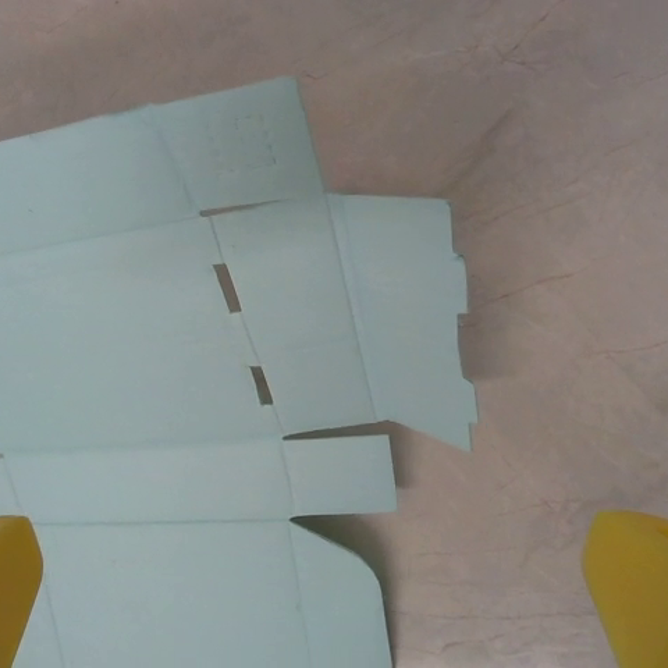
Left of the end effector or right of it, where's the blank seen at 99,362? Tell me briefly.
Going by the photo, left.
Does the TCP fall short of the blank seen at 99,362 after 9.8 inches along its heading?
no
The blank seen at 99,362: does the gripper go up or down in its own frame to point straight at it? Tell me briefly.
It's down.
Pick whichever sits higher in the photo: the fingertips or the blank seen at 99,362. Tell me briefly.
In the photo, the blank seen at 99,362 appears higher than the fingertips.
